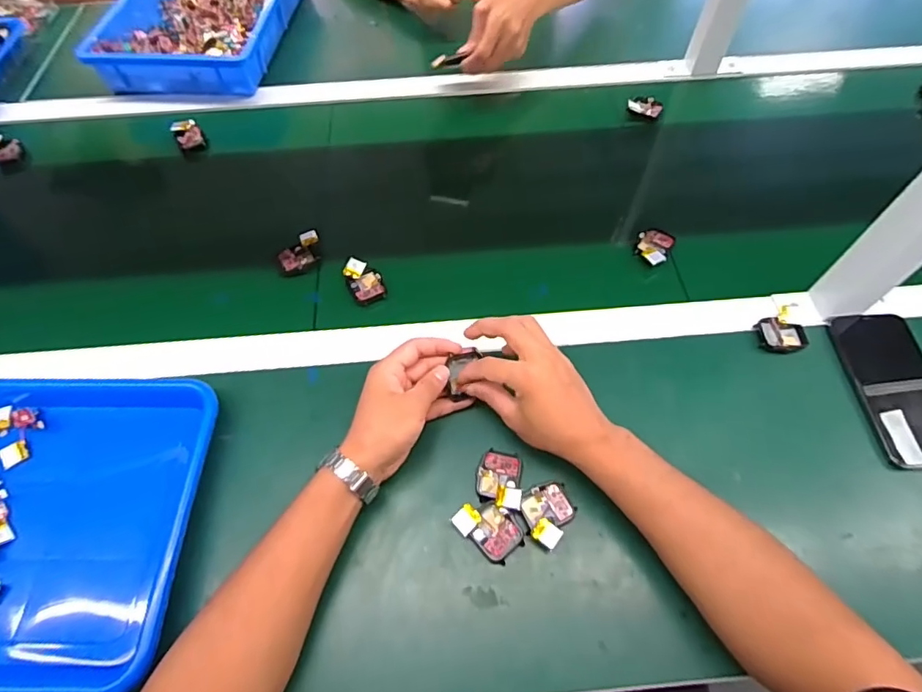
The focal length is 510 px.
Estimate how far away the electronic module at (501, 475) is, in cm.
46.0
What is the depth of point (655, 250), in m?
0.59
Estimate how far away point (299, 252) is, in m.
0.59
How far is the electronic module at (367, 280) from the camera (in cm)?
57.3
